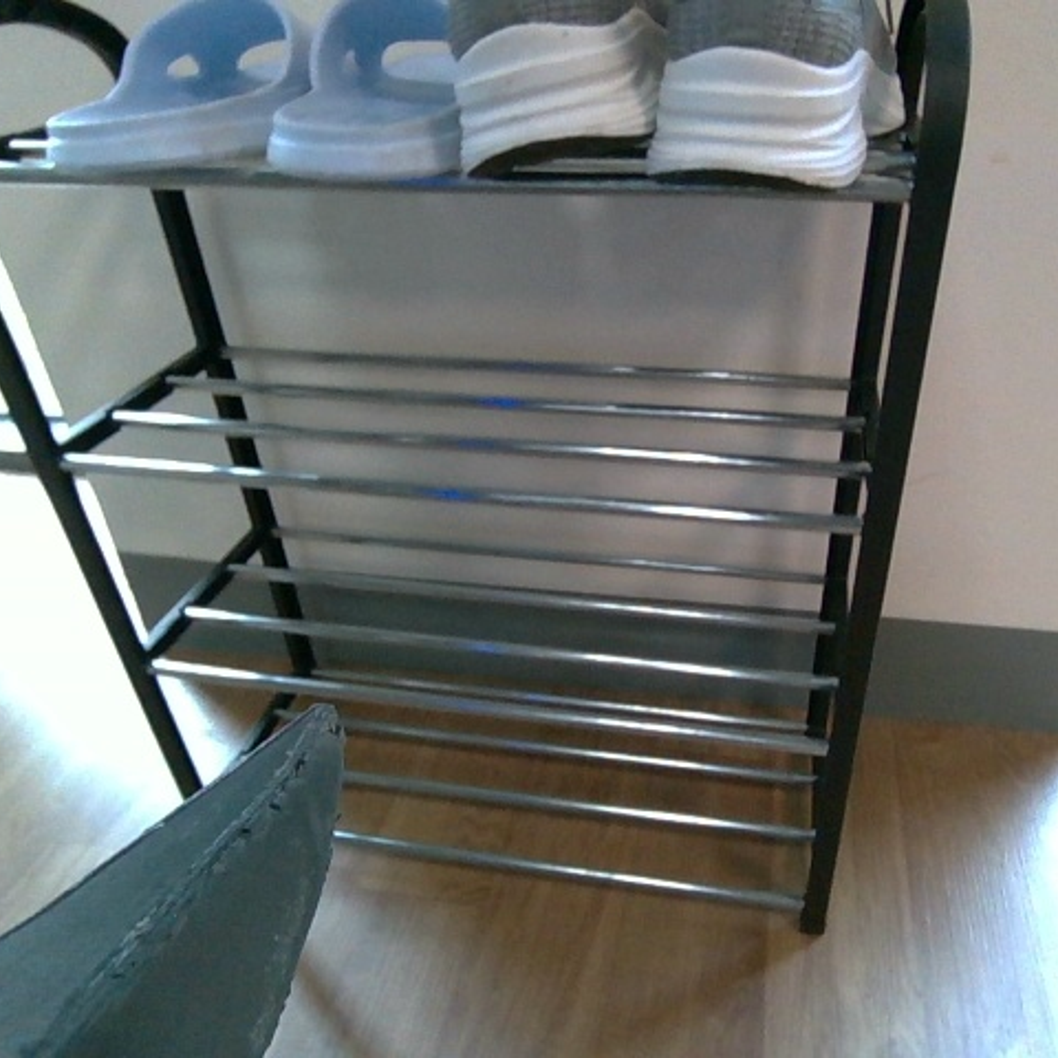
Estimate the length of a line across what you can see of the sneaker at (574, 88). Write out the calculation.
Actual size ≈ 8.9 cm
Endpoints: (457, 88), (657, 88)
Size in the image = 657 - 457 = 200 px
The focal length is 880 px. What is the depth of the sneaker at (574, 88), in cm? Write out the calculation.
Depth = focal length · actual size / size in the image = 880 · 8.9 / 200 = 39.2 cm
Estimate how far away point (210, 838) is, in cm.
7.5
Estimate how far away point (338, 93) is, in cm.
40.6
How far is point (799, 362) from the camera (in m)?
0.621
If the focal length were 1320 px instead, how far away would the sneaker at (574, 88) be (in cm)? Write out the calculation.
Depth = focal length · actual size / size in the image = 1320 · 8.9 / 200 = 58.7 cm
